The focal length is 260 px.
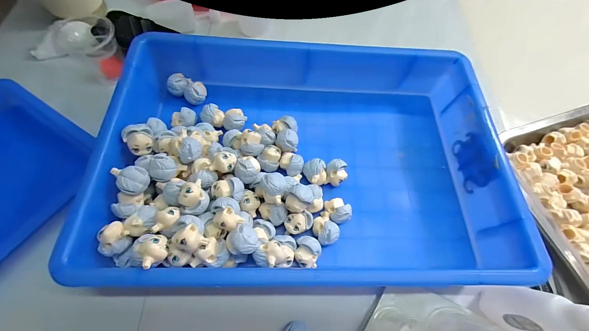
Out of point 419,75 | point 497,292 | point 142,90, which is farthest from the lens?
point 419,75

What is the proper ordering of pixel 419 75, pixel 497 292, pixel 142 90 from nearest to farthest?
pixel 497 292
pixel 142 90
pixel 419 75

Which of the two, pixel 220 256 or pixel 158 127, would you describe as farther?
pixel 158 127

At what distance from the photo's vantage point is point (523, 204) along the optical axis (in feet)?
0.720

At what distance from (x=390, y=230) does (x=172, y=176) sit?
0.711 feet

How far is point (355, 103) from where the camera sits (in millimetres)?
332

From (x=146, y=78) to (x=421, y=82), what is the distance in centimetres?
32.4

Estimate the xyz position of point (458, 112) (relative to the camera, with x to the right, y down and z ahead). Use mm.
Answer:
(186, -60, 291)

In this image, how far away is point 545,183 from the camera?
281mm

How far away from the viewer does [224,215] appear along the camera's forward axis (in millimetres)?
210

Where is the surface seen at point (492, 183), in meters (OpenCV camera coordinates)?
(0.188, 0.018, 0.244)

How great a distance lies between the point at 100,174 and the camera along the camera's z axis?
211mm

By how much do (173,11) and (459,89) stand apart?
38.6 cm

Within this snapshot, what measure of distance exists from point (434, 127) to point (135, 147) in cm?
33.3

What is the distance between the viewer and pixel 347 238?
256mm

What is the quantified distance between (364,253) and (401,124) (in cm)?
16.7

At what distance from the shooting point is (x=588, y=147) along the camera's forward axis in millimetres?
307

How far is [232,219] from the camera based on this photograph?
8.34 inches

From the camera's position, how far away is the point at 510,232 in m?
0.223

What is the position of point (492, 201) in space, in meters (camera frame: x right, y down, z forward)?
(0.188, 0.034, 0.243)

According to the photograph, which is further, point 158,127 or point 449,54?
point 449,54

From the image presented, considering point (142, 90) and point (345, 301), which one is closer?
point (345, 301)

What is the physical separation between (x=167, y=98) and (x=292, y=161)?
0.177m
